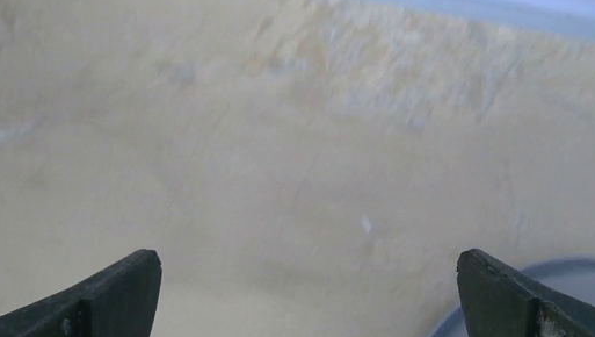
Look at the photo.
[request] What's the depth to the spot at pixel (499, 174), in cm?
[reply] 28.7 centimeters
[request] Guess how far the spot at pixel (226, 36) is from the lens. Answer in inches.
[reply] 11.6 inches
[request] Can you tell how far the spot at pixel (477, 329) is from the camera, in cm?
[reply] 12.8 centimeters
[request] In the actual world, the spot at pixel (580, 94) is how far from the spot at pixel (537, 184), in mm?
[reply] 71 millimeters
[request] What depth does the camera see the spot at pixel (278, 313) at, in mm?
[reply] 248 millimeters
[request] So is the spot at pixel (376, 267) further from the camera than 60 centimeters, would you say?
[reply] No
